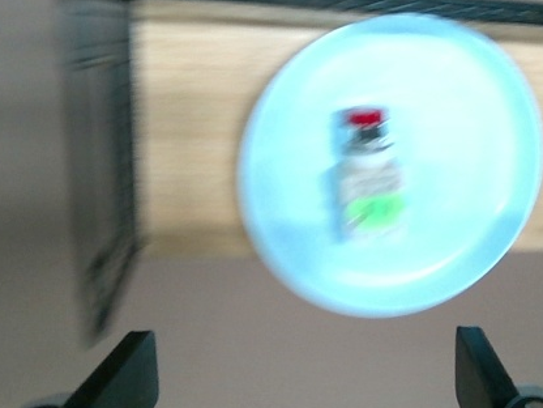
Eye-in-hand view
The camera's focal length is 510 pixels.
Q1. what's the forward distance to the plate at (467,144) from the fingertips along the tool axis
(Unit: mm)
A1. Approximately 173 millimetres.

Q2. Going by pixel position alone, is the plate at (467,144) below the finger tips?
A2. No.

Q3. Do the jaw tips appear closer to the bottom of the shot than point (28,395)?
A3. No.

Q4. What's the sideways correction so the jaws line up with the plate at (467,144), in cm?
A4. 9.3 centimetres to the right to line up with the plate at (467,144).

